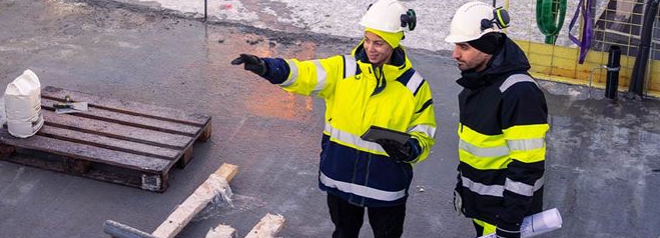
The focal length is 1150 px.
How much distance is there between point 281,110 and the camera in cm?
1052

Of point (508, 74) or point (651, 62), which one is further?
point (651, 62)

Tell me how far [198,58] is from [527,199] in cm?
580

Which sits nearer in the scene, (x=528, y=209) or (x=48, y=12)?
(x=528, y=209)

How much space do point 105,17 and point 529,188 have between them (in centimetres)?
716

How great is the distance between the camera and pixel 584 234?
865 centimetres

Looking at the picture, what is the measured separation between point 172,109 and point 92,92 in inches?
44.1

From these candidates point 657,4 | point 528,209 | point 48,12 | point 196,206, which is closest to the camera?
point 528,209

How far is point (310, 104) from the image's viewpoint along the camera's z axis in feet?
34.8

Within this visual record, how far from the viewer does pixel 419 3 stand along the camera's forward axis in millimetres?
12981

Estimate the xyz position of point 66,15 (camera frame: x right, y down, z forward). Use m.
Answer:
(-2.84, -1.12, 12.34)

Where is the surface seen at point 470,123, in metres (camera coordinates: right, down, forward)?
(0.79, 0.03, 6.47)

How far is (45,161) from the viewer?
30.6ft

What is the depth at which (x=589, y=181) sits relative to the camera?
935cm

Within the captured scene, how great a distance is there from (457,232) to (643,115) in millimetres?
2735

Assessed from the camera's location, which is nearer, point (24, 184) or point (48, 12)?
point (24, 184)

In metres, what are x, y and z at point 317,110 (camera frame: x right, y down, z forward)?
(-0.11, -0.08, 10.52)

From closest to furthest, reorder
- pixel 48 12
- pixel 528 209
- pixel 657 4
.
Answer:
pixel 528 209, pixel 657 4, pixel 48 12

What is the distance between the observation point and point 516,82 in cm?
635

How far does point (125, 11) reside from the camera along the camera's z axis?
493 inches

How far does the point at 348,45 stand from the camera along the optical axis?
39.1 ft

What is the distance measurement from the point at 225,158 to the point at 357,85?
127 inches

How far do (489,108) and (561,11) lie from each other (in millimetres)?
4733
